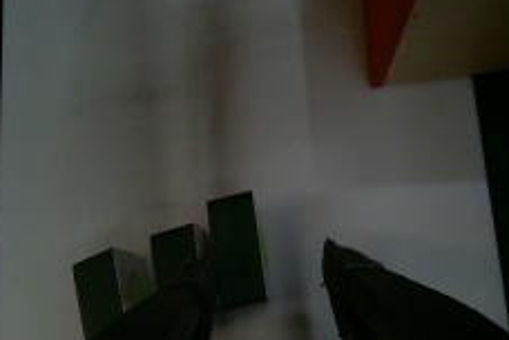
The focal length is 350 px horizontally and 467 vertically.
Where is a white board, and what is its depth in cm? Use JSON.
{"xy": [235, 139], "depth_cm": 19.5}
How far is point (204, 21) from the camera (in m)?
0.20
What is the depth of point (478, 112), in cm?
18.6
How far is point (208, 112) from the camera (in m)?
0.20
